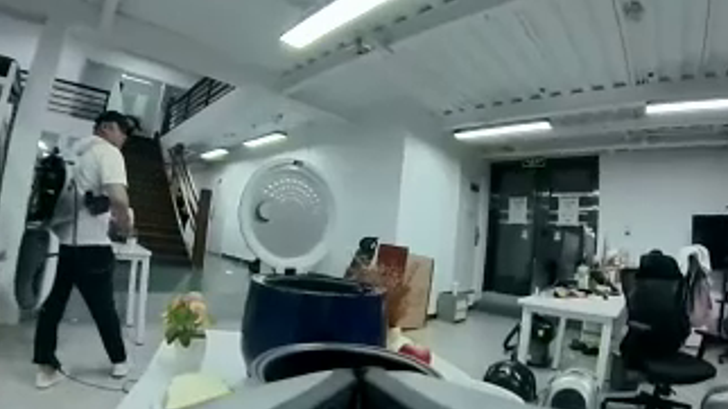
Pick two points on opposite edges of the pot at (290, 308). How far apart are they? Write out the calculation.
True span ≈ 25.4 cm
Edge pixels: (243, 321), (383, 314)
Span in the image = √((383 − 243)² + (321 − 314)²) = 140 px
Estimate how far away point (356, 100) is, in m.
4.354
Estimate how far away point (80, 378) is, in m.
1.679
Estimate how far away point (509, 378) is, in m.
1.708
